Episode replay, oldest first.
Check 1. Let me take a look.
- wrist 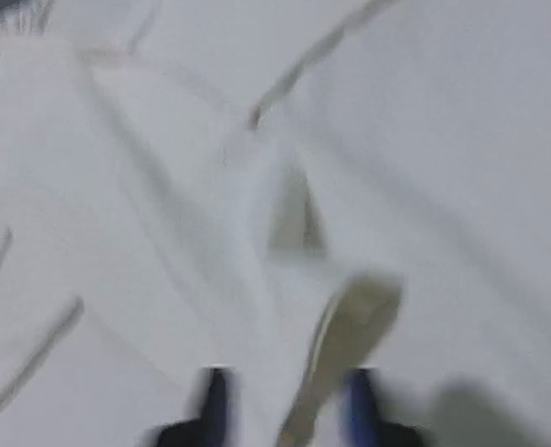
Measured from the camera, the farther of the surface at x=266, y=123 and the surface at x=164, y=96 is the surface at x=164, y=96.
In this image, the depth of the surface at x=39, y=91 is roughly 38.0 centimetres.
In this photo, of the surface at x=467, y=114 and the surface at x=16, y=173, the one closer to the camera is the surface at x=467, y=114.
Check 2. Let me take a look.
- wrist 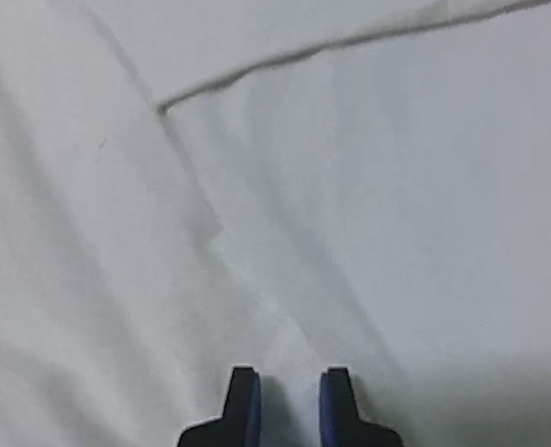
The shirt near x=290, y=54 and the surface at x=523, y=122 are 8.1 centimetres apart.
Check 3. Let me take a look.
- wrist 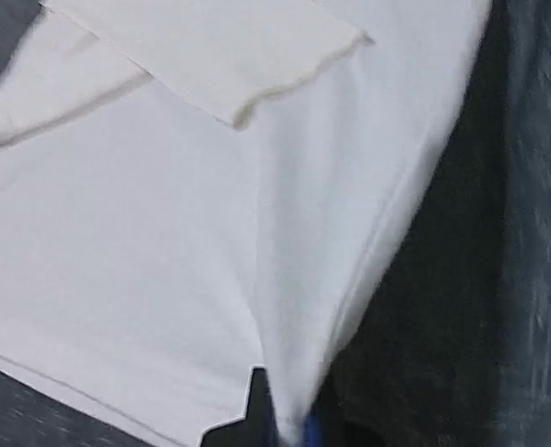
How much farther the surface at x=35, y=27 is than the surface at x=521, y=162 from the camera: 29.4 centimetres.
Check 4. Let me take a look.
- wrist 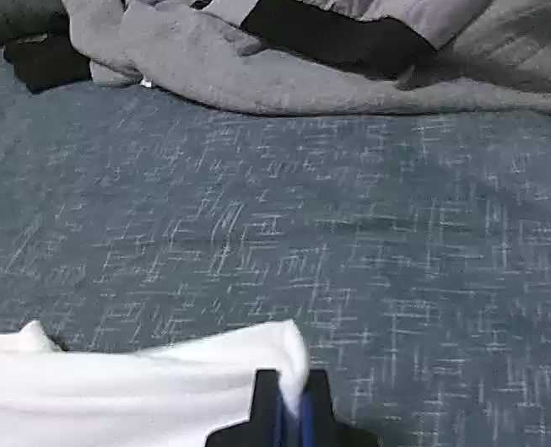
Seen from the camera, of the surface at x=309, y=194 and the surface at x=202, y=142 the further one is the surface at x=202, y=142.
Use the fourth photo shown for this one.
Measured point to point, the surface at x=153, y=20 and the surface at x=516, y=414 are 42.5 centimetres apart.
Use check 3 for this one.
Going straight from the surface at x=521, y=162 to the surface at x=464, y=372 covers 10.4 centimetres.
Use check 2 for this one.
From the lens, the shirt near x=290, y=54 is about 17.1 centimetres away.
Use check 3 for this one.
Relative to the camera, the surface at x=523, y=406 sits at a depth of 17.6 centimetres.
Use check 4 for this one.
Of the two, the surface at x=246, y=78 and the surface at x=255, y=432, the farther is the surface at x=246, y=78.
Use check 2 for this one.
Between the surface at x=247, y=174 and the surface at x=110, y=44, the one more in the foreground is the surface at x=247, y=174.
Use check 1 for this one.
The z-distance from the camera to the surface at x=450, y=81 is 18.4 centimetres.
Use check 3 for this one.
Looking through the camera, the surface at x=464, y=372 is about 19.2 centimetres away.
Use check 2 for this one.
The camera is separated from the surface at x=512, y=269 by 13.2 centimetres.
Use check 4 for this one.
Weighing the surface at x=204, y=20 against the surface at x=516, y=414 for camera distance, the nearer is the surface at x=516, y=414.
